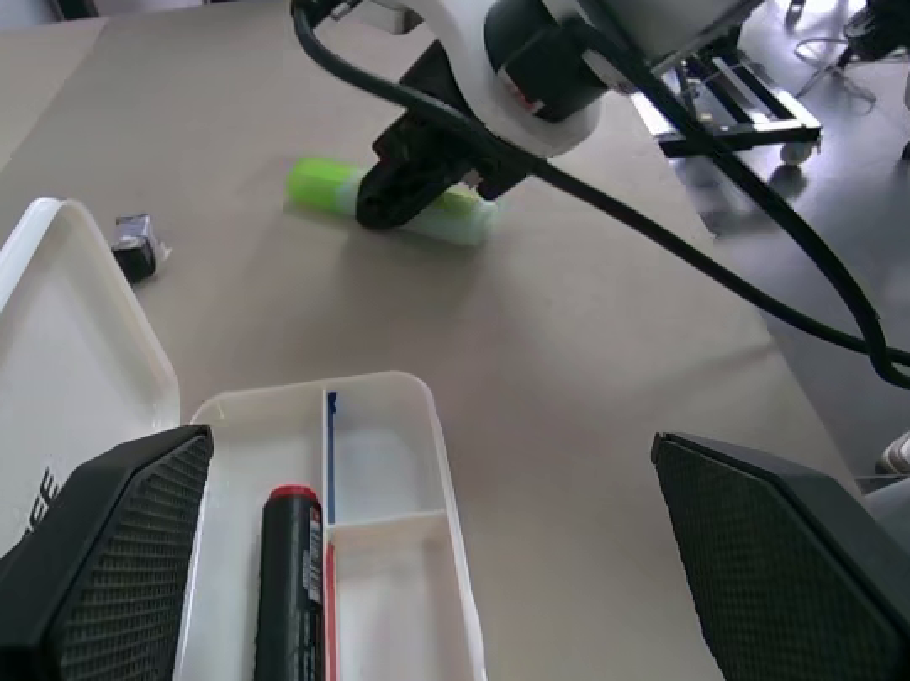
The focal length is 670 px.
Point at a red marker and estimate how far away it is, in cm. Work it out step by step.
Position in the image: (286, 654)
Edges: (256, 644), (323, 644)
Size in the image = 323 - 256 = 67 px
Actual size ≈ 1.6 cm
Distance = focal length * actual size / size in the image = 670 * 1.6 / 67 = 16.0 cm
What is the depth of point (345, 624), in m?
0.173
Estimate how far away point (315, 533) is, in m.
0.178
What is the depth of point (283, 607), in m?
0.162
